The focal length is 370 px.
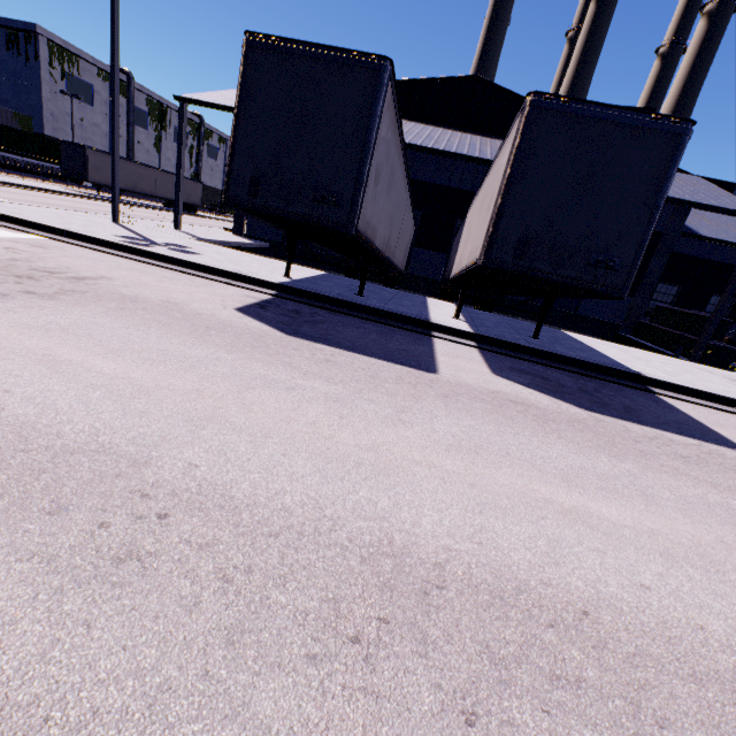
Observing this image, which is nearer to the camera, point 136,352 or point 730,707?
point 730,707

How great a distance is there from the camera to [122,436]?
2768 millimetres

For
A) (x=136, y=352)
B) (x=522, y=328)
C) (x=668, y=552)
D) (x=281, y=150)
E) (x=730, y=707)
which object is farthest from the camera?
(x=522, y=328)

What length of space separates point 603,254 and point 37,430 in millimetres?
7833

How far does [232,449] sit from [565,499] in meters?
2.91

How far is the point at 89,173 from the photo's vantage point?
3112cm

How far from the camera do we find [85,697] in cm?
134

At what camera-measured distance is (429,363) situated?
644 centimetres

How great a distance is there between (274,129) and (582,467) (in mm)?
7161

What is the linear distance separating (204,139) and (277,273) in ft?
263

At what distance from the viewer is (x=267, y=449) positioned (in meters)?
3.02

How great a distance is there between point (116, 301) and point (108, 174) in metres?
36.8

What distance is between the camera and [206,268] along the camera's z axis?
374 inches

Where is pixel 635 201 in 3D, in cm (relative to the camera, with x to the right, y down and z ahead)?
(447, -278, 616)

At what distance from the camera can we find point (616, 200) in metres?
6.20

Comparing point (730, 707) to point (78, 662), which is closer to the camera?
point (78, 662)

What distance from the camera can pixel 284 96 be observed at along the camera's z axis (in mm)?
6445

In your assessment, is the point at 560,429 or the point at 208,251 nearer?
the point at 560,429

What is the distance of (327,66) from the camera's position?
6254 mm

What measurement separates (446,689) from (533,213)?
681cm

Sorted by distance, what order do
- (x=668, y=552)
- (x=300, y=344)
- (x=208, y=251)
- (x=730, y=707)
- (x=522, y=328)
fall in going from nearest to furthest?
(x=730, y=707), (x=668, y=552), (x=300, y=344), (x=522, y=328), (x=208, y=251)

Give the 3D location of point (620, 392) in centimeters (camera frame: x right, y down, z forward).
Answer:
(518, 51, 755)

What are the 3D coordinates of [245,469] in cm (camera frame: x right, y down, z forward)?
(-90, 75, 272)
